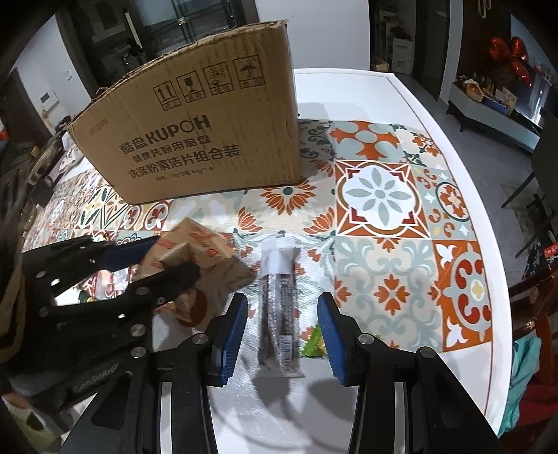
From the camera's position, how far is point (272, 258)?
0.170 metres

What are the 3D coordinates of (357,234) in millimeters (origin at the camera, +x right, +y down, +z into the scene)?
(65, -5, 178)

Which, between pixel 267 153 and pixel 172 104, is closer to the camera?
pixel 172 104

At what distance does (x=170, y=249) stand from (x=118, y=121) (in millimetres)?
131

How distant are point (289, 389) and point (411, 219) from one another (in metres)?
0.179

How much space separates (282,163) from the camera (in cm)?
18.6

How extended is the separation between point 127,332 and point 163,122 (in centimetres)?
15.6

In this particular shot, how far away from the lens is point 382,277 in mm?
156

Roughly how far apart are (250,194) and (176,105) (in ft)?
0.389

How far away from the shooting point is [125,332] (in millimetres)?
70

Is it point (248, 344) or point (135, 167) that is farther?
point (135, 167)

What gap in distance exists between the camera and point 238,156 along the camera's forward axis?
179 mm

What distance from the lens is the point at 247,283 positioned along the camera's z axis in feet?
0.563

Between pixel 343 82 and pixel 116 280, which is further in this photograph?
pixel 343 82

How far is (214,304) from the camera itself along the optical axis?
0.548 ft

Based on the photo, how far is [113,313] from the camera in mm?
74

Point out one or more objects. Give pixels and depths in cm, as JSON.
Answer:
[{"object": "table", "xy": [383, 195], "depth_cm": 19.4}, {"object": "green-yellow wrapper", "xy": [314, 342], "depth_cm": 13.4}, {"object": "cardboard box", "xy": [195, 129], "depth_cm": 14.8}]

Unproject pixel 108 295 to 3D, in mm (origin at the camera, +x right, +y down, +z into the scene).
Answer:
(-202, 64, 183)
